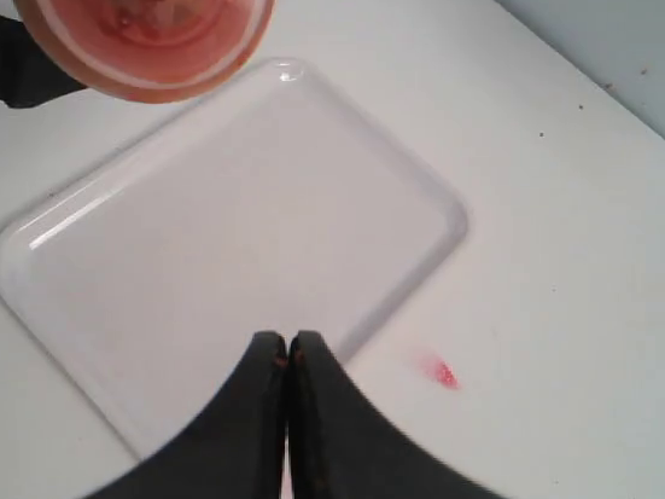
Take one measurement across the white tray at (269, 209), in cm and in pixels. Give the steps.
True size ≈ 26.7 cm
Opposite edges: (64, 367), (398, 149)
Apparent size = √((398 - 64)² + (367 - 149)²) = 399 px
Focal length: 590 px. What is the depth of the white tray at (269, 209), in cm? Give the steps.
Depth = focal length · true size / apparent size = 590 · 26.7 / 399 = 39.5 cm
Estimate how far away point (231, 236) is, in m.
0.38
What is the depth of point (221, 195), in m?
0.39
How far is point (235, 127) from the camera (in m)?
0.42
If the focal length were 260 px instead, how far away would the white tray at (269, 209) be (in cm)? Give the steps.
Depth = focal length · true size / apparent size = 260 · 26.7 / 399 = 17.4 cm
